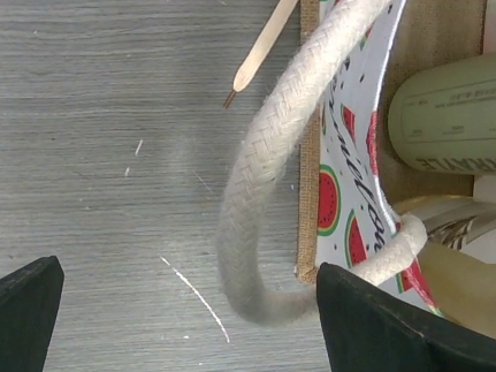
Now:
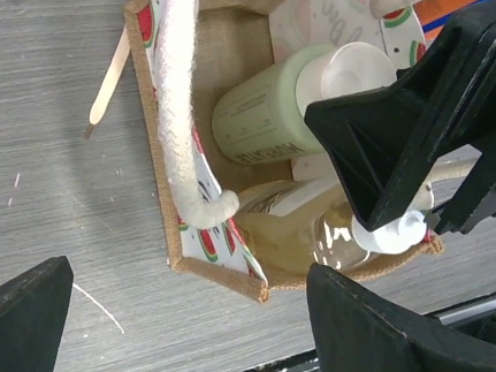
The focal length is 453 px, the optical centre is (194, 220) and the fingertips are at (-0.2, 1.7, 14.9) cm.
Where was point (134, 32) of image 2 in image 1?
out of view
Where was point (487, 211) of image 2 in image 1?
out of view
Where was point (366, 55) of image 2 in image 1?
out of view
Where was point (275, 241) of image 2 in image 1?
[477, 297]
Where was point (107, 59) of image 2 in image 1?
[266, 11]
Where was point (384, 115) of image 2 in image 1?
out of view
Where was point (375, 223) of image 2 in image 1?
out of view
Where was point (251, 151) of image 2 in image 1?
[453, 158]
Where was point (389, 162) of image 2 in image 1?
out of view
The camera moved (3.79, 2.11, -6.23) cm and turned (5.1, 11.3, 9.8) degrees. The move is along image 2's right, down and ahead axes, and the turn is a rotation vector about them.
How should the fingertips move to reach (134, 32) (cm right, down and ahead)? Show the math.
Match in image 1: out of view, so can't triangulate
Depth ≈ 35.6 cm
Right of the camera = (x − centre x) × depth ÷ focal length = (134 − 194) × 35.6 ÷ 453 = -4.7 cm
Down from the camera = (y − centre y) × depth ÷ focal length = (32 − 220) × 35.6 ÷ 453 = -14.8 cm
From the fingertips = (right, down, depth) − fingertips = (-4.7, -14.8, 35.6) − (-0.2, 1.7, 14.9) = (-4.5, -16.5, 20.7) cm
Between the fingers? no
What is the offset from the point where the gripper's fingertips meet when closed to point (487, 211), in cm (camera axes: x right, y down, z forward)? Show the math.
Match in image 1: out of view, so can't triangulate
Depth ≈ 18.5 cm
Right of the camera = (x − centre x) × depth ÷ focal length = (487 − 194) × 18.5 ÷ 453 = 12.0 cm
Down from the camera = (y − centre y) × depth ÷ focal length = (211 − 220) × 18.5 ÷ 453 = -0.4 cm
From the fingertips = (right, down, depth) − fingertips = (12.0, -0.4, 18.5) − (-0.2, 1.7, 14.9) = (12.2, -2.1, 3.6) cm
Between the fingers? no
